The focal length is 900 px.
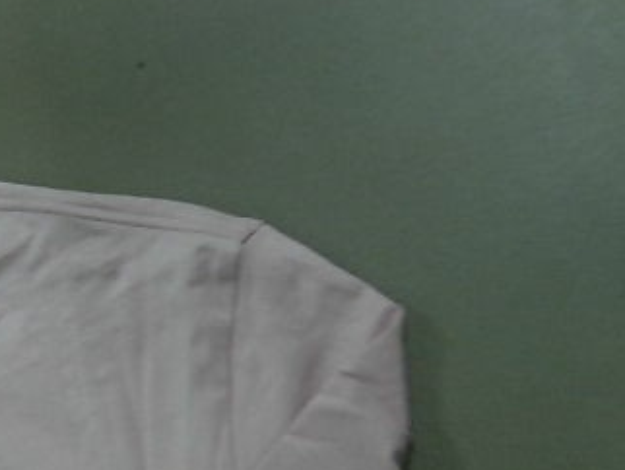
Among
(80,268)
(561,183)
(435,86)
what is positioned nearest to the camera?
(561,183)

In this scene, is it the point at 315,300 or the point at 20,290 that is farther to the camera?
the point at 20,290

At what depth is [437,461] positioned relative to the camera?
11.66 inches

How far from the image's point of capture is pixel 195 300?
13.16 inches

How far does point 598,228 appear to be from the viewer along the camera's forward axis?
30.1cm

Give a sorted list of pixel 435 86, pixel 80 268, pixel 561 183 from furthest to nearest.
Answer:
pixel 80 268 > pixel 435 86 > pixel 561 183

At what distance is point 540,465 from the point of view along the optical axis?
0.287 meters

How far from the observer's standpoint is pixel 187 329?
0.332 m

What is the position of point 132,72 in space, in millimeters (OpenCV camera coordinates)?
(-73, -65, 368)

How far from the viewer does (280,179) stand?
1.110 feet

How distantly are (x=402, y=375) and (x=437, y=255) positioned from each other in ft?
0.144

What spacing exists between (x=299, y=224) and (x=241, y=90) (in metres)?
0.060

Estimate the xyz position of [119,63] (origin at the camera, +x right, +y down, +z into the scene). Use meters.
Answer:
(-0.079, -0.070, 0.371)

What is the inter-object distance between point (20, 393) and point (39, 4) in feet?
0.544

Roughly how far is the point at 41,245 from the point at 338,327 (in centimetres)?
13.0

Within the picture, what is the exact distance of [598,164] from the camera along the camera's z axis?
0.306m

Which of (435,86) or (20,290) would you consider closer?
(435,86)

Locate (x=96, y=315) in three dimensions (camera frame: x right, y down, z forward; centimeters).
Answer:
(-8.4, 3.1, 34.5)

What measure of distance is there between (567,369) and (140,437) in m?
0.154

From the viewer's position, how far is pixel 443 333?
0.307m

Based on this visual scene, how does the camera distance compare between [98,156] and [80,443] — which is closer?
[80,443]

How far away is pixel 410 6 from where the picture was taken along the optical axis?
1.116 feet

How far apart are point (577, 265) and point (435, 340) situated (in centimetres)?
5.3
